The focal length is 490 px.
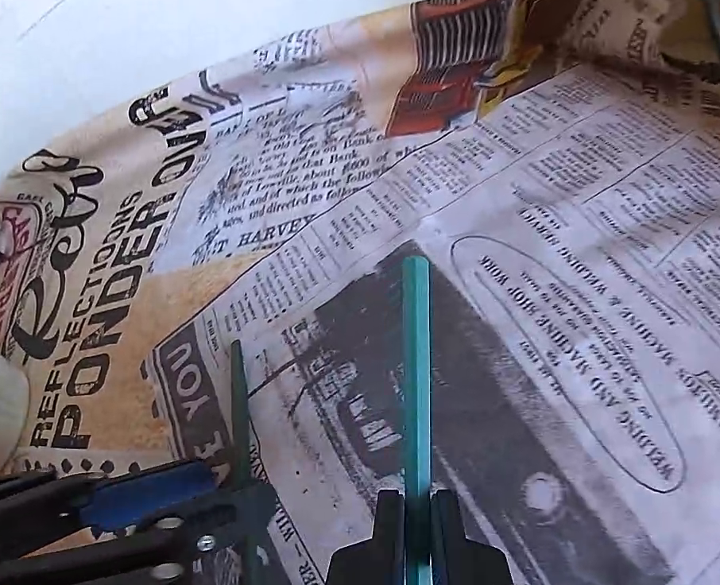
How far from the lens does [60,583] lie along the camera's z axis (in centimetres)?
8.7

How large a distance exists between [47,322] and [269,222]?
202 millimetres

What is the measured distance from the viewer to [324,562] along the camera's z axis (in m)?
0.152

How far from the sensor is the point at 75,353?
0.923ft

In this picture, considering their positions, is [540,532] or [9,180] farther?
[9,180]

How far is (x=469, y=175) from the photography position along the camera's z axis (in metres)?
0.236

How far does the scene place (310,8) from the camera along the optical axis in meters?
0.305

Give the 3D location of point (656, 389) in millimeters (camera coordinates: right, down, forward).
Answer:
(102, 30, 144)

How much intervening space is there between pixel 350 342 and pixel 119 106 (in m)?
0.297

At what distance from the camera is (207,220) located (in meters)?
0.298

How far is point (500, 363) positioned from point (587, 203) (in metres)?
0.088

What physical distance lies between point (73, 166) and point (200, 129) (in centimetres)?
13.8

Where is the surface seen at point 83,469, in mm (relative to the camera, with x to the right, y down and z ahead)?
(-151, 86, 221)

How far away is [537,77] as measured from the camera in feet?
0.893

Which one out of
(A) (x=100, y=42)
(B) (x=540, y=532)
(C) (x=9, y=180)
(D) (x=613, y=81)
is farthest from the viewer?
(C) (x=9, y=180)

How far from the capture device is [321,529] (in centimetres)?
15.9

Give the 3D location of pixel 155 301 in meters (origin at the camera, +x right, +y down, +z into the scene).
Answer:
(-0.120, 0.001, 0.272)

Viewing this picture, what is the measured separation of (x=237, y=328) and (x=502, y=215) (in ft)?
0.437

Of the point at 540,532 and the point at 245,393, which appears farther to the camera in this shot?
the point at 245,393

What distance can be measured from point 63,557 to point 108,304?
22.5 centimetres

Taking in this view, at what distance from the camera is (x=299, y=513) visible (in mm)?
165

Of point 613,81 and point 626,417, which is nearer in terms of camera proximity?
point 626,417

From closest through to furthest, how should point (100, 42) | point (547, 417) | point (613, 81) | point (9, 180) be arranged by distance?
point (547, 417), point (613, 81), point (100, 42), point (9, 180)
